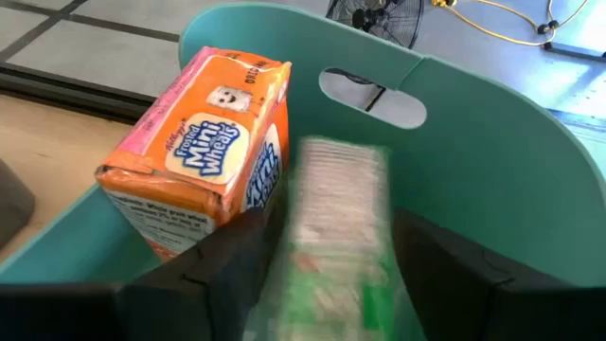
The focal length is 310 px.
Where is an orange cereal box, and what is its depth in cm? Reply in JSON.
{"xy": [204, 180], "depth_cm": 8.8}
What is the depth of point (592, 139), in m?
1.54
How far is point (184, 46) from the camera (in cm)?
14.9
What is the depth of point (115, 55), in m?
1.62
